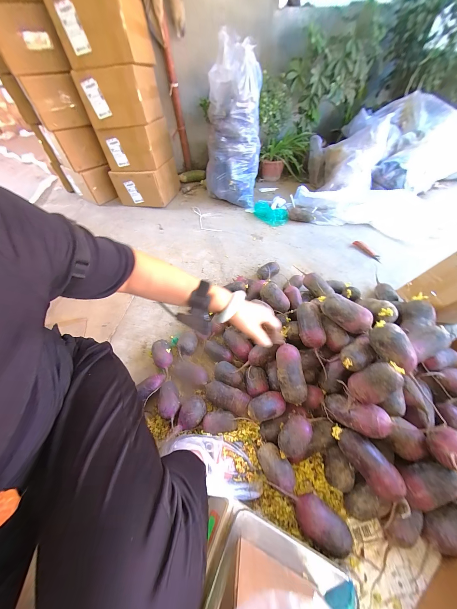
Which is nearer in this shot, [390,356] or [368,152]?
[390,356]

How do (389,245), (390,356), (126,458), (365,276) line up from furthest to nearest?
(389,245) → (365,276) → (390,356) → (126,458)

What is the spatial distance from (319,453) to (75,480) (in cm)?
54.0

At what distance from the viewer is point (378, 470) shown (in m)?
0.413

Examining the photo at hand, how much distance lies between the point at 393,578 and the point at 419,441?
0.269m

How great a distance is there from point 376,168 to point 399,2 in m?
0.772

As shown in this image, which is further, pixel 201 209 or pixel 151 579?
pixel 201 209

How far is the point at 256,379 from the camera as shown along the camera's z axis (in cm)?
59.2

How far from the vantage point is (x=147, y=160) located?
1.229 metres

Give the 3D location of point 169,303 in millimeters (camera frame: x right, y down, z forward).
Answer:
(-109, -3, 375)

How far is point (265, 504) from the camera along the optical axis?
470mm

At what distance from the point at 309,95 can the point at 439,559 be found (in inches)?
77.44

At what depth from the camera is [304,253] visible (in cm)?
100.9

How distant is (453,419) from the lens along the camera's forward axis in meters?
0.473

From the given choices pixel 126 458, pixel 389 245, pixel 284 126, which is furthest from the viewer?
pixel 284 126

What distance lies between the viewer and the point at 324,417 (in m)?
0.524

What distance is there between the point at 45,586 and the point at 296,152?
6.133 feet

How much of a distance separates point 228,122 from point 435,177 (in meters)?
1.303

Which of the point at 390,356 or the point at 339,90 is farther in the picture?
the point at 339,90

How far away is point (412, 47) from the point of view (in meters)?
1.332

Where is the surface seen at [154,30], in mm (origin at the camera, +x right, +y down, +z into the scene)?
(-453, -1678, 1236)

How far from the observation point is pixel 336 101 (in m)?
1.261

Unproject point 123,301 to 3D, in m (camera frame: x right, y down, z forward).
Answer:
(-0.449, -0.015, 0.864)
